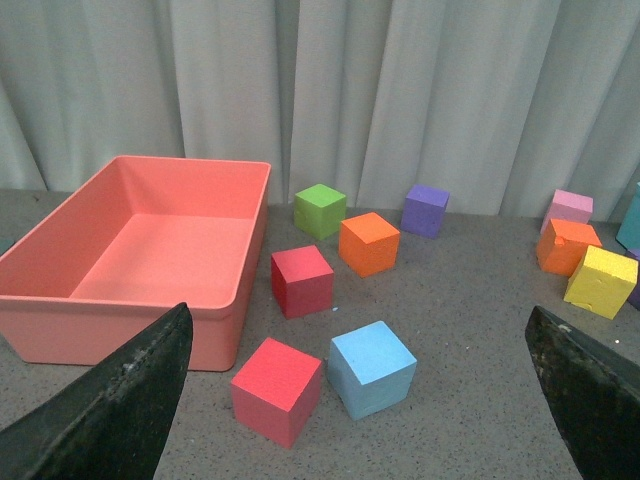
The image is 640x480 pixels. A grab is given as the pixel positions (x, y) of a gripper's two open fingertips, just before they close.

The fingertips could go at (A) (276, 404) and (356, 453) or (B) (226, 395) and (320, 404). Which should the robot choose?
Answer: B

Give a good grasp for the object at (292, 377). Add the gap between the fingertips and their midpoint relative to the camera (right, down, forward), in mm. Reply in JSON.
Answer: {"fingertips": [[227, 407], [322, 380]], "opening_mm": 90, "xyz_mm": [-39, 136, 367]}

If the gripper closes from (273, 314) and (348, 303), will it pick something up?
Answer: No

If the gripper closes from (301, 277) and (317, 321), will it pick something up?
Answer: No

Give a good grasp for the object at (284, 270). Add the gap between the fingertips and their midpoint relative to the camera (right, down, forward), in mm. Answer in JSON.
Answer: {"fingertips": [[268, 290], [335, 281]], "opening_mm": 85, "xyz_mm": [-20, 50, 494]}

